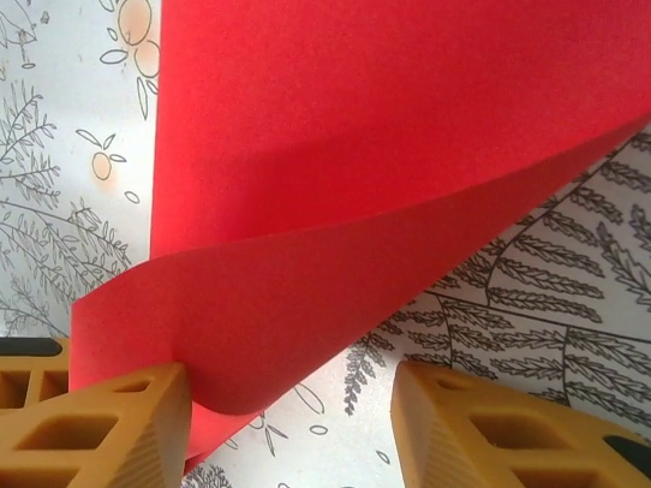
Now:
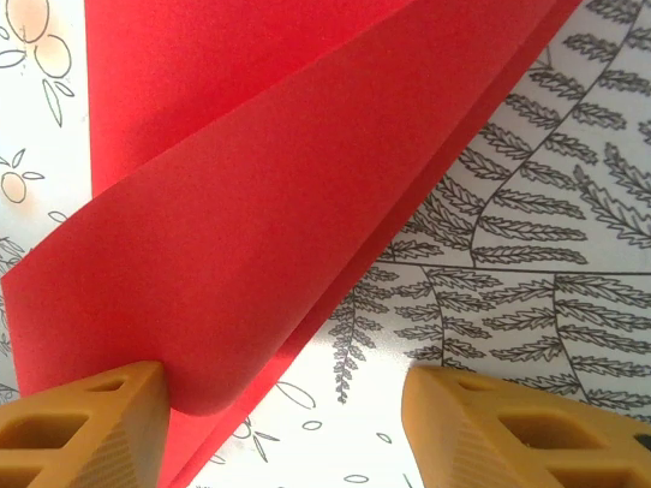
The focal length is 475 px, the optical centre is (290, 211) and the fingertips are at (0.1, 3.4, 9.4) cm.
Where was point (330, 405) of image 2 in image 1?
[338, 414]
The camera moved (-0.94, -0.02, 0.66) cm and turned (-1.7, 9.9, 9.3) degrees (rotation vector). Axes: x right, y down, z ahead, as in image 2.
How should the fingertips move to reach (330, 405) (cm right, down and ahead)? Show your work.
Same point in image 1: (338, 414)
Lens distortion: small
Without the rotation = (338, 414) rotated by (1.7, -9.9, -9.3) degrees = (286, 392)
Disparity in x = 286 − 330 = -44 px
Pixels from centre = 286 − 290 = -4 px
Depth = (focal length × move right − pixels from centre × move ahead) ÷ disparity = (475 × (-0.94) − (-4) × 0.66) ÷ (-44) = (-446.5 − (-2.64)) ÷ (-44) = -443.86 ÷ (-44) = 10.1 cm
Right of the camera = (x − centre x) × depth ÷ focal length = (330 − 290) × 10.1 ÷ 475 = 0.9 cm
Down from the camera = (y − centre y) × depth ÷ focal length = (405 − 211) × 10.1 ÷ 475 = 4.1 cm
Offset = (right, down, depth) − fingertips = (0.9, 4.1, 10.1) − (0.1, 3.4, 9.4) = (0.8, 0.7, 0.7) cm
Between the fingers? yes
